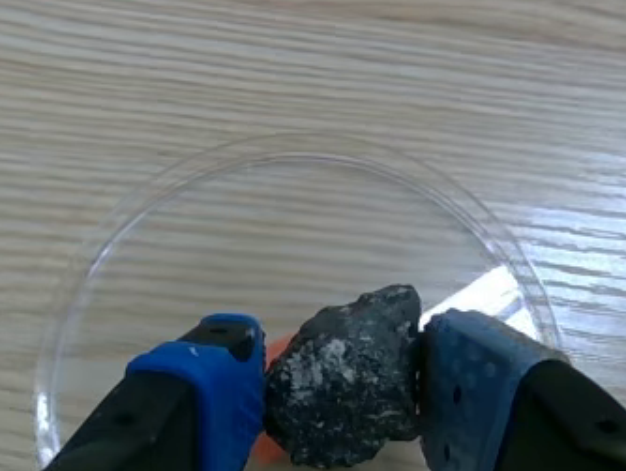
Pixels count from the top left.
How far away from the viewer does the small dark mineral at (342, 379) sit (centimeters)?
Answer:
Looks like 13.3 cm.
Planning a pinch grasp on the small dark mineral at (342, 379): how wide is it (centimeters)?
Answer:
Around 2.8 cm across.
